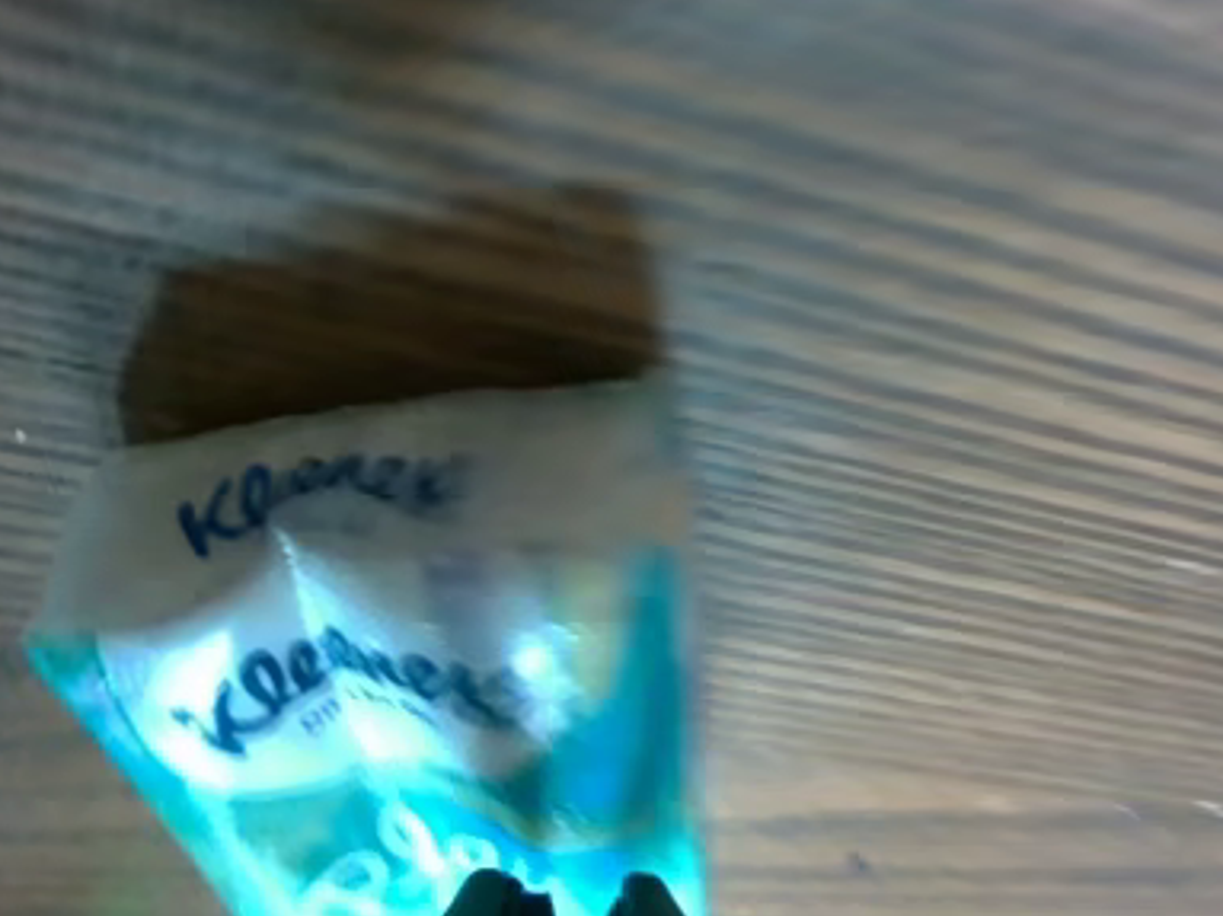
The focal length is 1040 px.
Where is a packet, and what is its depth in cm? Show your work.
Pixel: (356, 633)
Opposite edges: (106, 748), (684, 661)
Size in the image = √((684 − 106)² + (748 − 661)²) = 585 px
Actual size ≈ 4.7 cm
Distance = focal length × actual size ÷ size in the image = 1040 × 4.7 ÷ 585 = 8.4 cm
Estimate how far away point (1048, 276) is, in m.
0.086
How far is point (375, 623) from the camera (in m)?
0.079
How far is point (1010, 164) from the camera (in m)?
0.079
